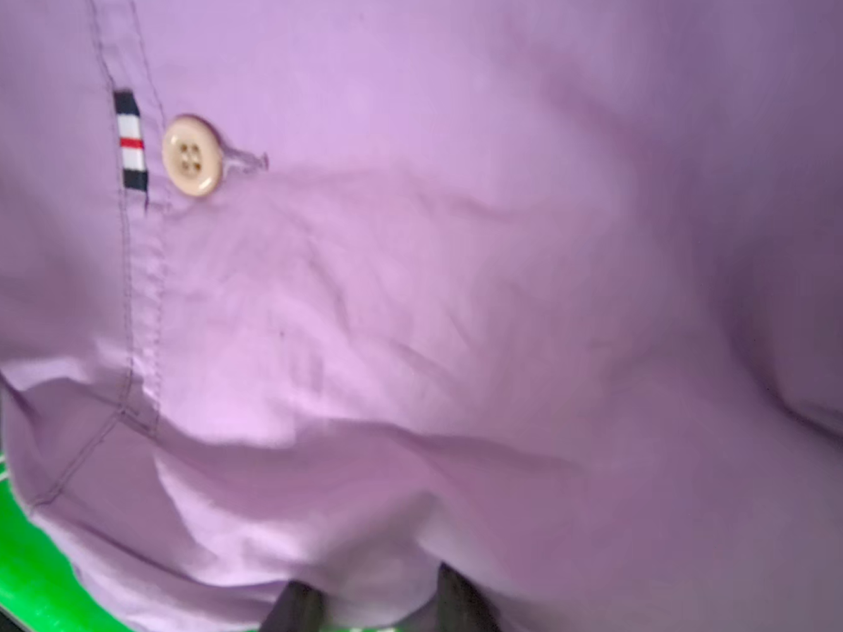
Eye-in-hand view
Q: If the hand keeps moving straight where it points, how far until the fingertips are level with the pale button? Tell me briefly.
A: 3.1 cm more.
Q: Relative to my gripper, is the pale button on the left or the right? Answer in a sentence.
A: That's left.
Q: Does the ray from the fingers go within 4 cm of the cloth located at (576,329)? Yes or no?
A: no
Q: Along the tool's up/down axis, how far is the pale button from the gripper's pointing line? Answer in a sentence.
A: Go 8.2 cm up.
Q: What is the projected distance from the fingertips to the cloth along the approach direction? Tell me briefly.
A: Around 0.8 cm to go.
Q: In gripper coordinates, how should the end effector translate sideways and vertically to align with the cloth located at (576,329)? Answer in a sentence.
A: You'd move 3.5 cm right and 5.7 cm up.
